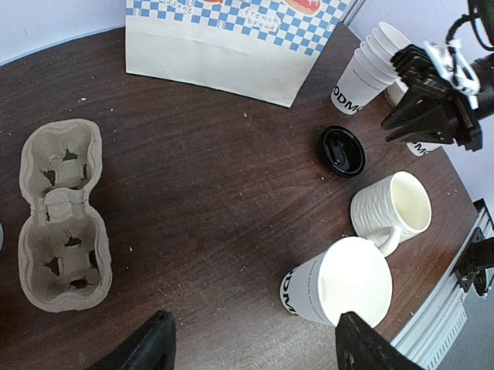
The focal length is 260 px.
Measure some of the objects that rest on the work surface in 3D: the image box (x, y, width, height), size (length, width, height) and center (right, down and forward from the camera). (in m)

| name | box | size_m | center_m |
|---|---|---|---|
| black plastic lid | [319, 126, 46, 51] | [0.086, 0.084, 0.024] | [0.148, -0.050, 0.396] |

